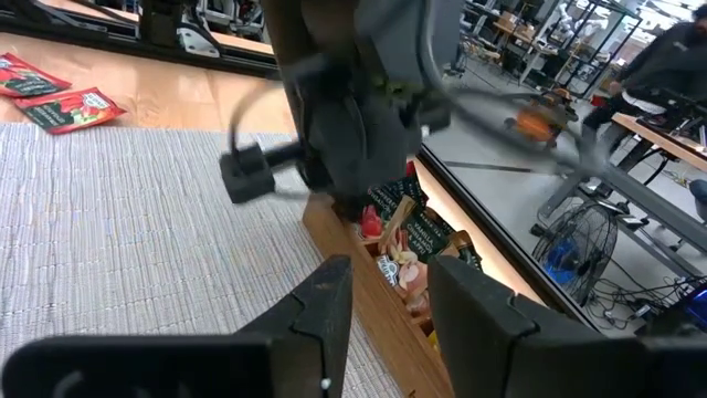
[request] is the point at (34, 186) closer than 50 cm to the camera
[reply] Yes
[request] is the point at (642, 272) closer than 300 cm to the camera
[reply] Yes
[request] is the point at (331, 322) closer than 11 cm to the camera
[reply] Yes
